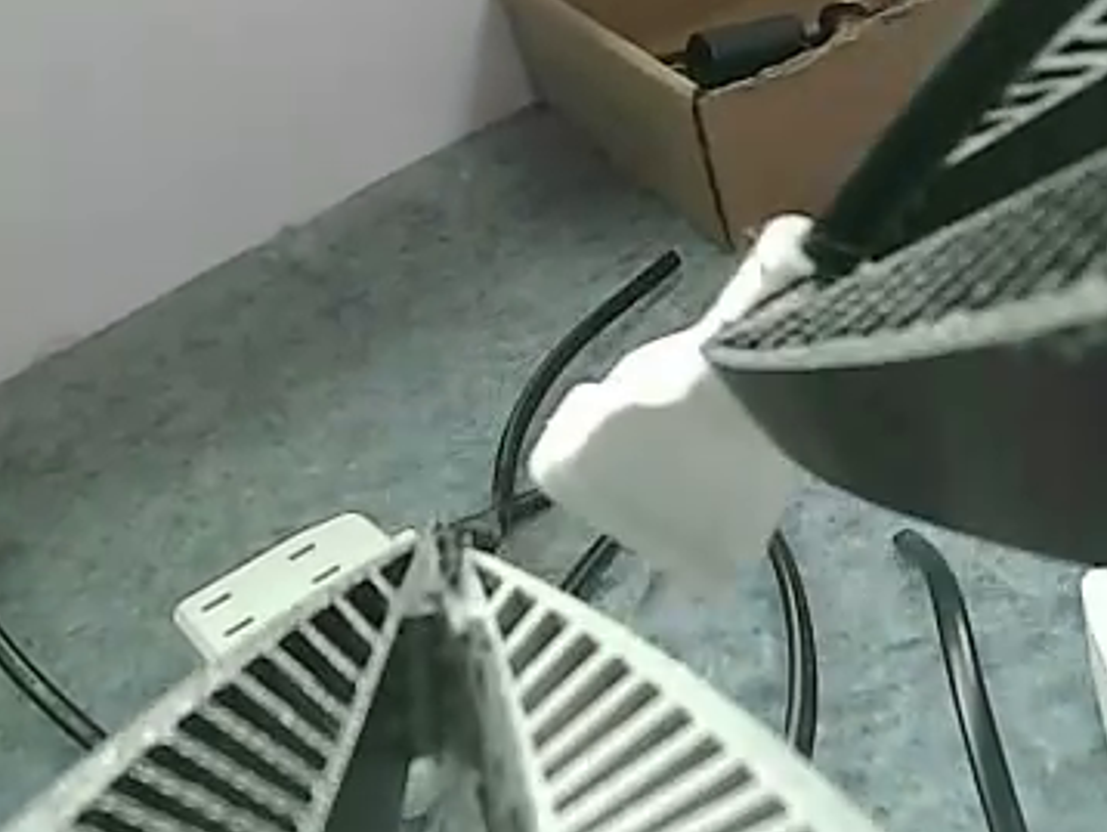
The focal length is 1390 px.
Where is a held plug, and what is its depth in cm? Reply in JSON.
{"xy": [666, 443], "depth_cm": 13.3}
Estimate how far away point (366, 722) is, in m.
0.104
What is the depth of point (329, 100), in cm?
48.0
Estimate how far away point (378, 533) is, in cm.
31.3
